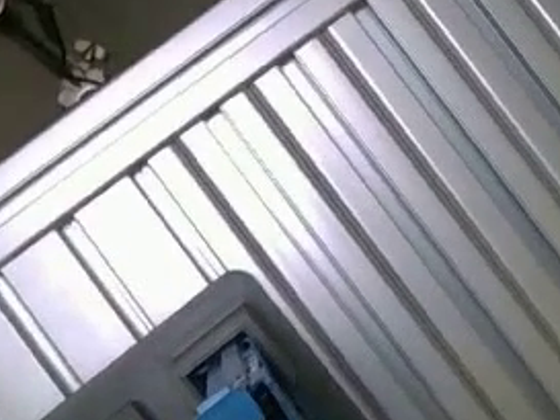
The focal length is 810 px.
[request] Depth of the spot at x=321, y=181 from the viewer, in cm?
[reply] 35.0 cm
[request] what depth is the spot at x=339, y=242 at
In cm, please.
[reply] 34.8 cm
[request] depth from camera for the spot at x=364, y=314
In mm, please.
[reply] 348 mm
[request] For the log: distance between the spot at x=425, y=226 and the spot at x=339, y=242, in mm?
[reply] 37 mm
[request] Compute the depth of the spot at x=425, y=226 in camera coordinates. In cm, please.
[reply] 35.0 cm
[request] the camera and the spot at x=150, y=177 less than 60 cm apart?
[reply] yep
